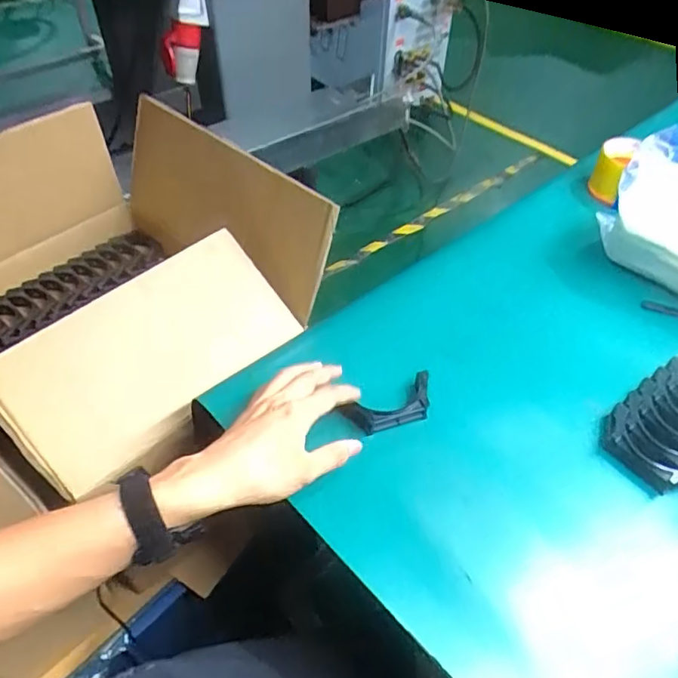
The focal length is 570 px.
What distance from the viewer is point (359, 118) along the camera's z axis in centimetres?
155.9

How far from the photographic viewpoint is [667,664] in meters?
0.41

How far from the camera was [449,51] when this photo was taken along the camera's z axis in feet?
8.35

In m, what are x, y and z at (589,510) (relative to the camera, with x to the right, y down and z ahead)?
(0.214, 0.147, 0.488)

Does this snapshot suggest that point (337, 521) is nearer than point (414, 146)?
Yes

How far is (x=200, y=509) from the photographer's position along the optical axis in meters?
0.41

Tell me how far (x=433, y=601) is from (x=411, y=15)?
93.25 inches

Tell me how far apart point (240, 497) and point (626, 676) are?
305 millimetres

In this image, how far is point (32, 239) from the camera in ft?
2.39

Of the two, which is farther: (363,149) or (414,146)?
(414,146)

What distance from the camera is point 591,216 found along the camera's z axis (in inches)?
31.37

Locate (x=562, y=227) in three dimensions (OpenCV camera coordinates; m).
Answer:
(0.305, -0.152, 0.778)

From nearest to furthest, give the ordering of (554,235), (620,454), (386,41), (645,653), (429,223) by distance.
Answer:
(645,653)
(620,454)
(554,235)
(429,223)
(386,41)

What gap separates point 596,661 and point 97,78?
2364mm

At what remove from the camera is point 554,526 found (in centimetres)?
48.2

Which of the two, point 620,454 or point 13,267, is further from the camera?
point 13,267

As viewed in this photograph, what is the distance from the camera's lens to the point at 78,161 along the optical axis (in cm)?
69.2

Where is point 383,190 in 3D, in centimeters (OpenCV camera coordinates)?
(15.2, -50.9, 195.6)

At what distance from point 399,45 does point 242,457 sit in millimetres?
2378

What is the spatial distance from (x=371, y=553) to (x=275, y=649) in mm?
161

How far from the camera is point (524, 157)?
233.7 cm

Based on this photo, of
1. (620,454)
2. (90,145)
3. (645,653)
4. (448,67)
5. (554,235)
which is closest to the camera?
(645,653)

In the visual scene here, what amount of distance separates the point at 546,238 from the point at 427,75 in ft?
6.04
